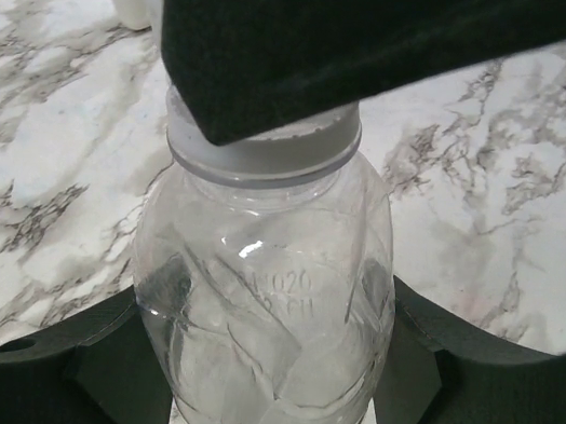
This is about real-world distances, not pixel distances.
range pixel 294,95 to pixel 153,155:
13 in
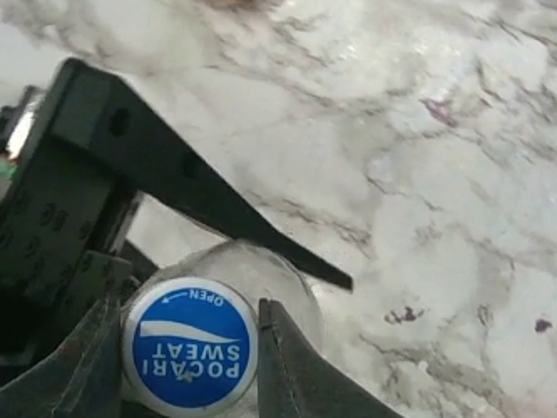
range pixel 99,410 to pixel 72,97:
4 in
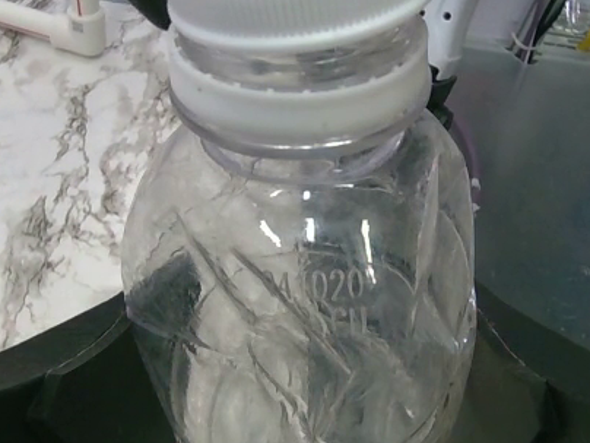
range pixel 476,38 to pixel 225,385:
30 in
